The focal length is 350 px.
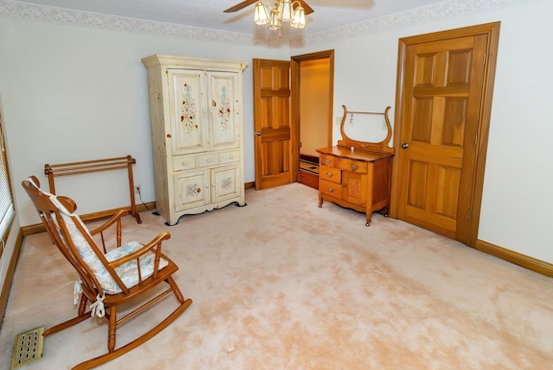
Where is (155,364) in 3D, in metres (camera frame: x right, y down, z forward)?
(-0.69, 1.03, 1.99)

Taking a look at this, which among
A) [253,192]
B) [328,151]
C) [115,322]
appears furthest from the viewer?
[253,192]

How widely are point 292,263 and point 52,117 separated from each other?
3065mm

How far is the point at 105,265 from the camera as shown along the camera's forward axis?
1.95m

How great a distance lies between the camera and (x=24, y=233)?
3.83 meters

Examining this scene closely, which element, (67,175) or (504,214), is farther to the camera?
(67,175)

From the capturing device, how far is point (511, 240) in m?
3.20

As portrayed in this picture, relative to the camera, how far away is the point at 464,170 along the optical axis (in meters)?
3.49

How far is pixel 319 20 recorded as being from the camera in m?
4.26

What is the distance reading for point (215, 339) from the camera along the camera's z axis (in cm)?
219

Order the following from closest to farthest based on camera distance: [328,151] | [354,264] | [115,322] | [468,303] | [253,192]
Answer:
[115,322] < [468,303] < [354,264] < [328,151] < [253,192]

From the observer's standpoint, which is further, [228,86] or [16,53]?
[228,86]

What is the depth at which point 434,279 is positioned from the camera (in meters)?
2.90

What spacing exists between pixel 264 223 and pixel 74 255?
2.49 metres

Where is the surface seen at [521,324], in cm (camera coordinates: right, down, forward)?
(164, 93, 231)

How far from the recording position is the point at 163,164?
4176mm

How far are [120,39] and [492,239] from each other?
15.0 ft

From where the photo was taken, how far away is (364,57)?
4436mm

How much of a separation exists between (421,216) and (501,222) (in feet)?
2.89

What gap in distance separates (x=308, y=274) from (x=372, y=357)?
1.03 meters

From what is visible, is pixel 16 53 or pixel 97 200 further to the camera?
pixel 97 200

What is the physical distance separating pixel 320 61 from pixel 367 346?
221 inches

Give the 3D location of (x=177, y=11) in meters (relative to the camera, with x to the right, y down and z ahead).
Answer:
(-1.08, -1.88, 3.83)
